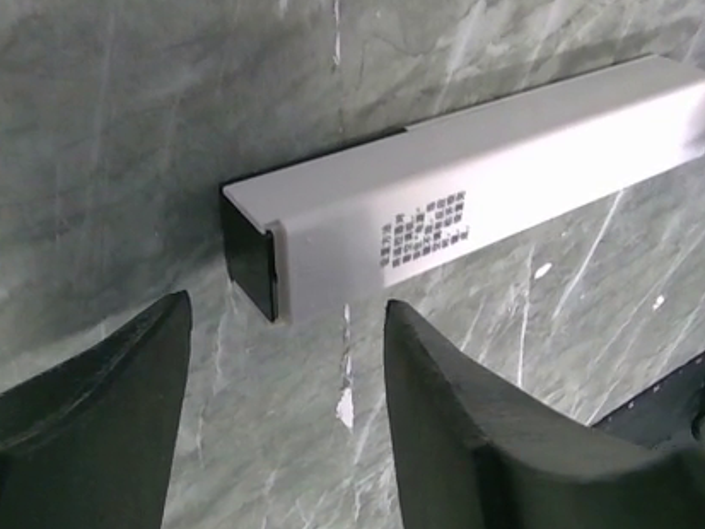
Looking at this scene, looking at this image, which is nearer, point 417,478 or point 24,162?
point 417,478

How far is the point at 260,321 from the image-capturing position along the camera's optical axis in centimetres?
18.0

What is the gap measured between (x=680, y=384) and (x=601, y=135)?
0.904ft

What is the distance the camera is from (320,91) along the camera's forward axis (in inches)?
5.94

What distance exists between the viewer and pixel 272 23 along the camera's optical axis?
0.135 meters

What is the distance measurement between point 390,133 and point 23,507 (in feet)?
0.422

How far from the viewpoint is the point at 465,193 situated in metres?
0.159

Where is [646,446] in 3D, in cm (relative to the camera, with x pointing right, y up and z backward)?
(18.0, -11.1, -42.5)

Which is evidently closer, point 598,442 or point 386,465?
point 598,442

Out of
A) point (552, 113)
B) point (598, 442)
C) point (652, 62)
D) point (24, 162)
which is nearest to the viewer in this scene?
point (598, 442)

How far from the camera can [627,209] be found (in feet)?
0.850

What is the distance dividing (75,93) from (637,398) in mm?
345

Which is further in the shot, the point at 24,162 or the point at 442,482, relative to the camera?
the point at 24,162

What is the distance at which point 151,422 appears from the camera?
10.8 centimetres

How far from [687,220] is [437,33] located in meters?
0.185

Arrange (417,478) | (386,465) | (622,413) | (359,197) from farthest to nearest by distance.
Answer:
(622,413)
(386,465)
(359,197)
(417,478)

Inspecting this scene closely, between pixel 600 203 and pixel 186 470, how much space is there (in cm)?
16.9

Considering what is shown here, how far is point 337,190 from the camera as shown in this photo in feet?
0.469

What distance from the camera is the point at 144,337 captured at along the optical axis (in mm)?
113

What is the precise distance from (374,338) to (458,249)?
0.055 m

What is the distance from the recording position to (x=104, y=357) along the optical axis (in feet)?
0.335

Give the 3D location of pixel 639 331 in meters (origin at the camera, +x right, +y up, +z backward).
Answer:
(0.137, -0.032, -0.329)

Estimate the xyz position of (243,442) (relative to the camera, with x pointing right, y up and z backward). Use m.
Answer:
(-0.033, -0.054, -0.204)
